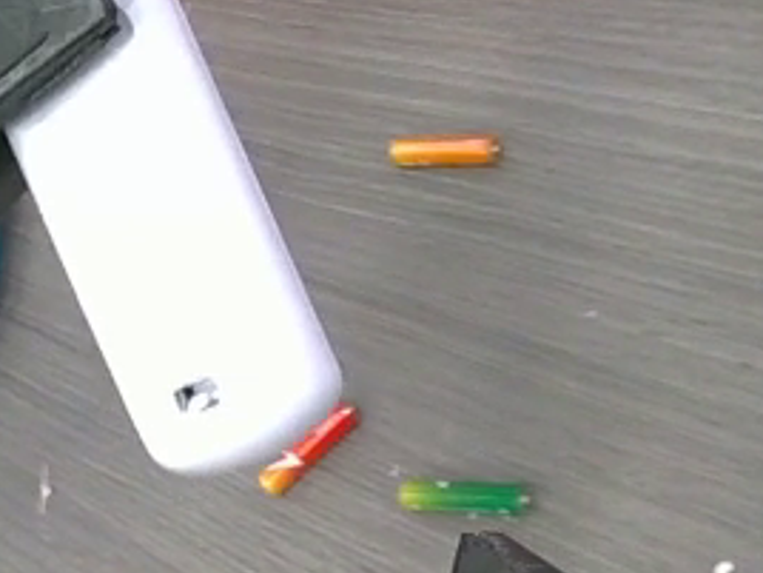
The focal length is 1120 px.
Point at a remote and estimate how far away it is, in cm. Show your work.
Pixel: (158, 277)
Edges: (27, 175), (218, 91)
Size in the image = sqrt((218 - 27)**2 + (175 - 91)**2) = 209 px
Actual size ~ 4.2 cm
Depth = focal length * actual size / size in the image = 1120 * 4.2 / 209 = 22.5 cm
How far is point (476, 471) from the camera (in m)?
0.38
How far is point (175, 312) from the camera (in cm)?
21.9
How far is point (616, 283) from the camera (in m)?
0.37
